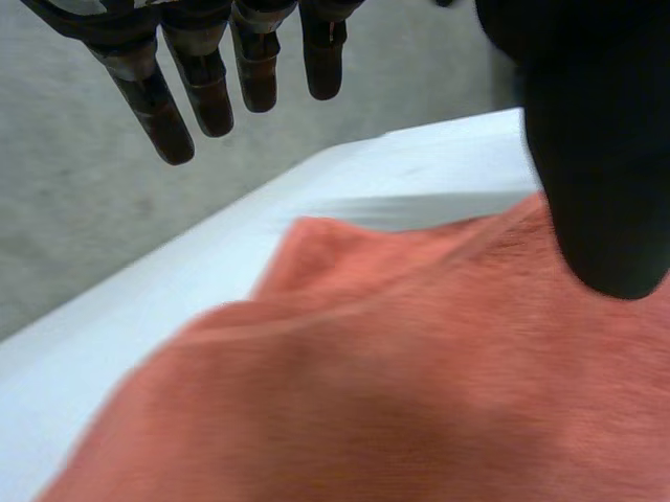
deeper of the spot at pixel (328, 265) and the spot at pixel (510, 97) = spot at pixel (510, 97)
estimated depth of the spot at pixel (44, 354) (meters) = 0.45
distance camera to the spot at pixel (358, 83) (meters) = 1.02
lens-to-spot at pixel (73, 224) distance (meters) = 0.61
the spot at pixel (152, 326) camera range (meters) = 0.41
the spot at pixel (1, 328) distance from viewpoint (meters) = 0.56
